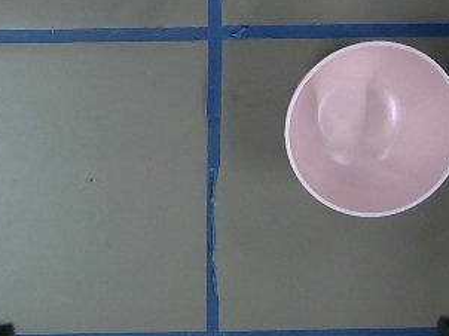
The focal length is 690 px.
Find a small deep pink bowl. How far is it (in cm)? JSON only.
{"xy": [373, 130], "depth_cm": 51.5}
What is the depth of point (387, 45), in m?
0.453
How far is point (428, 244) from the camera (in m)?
0.534
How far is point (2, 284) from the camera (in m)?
0.534
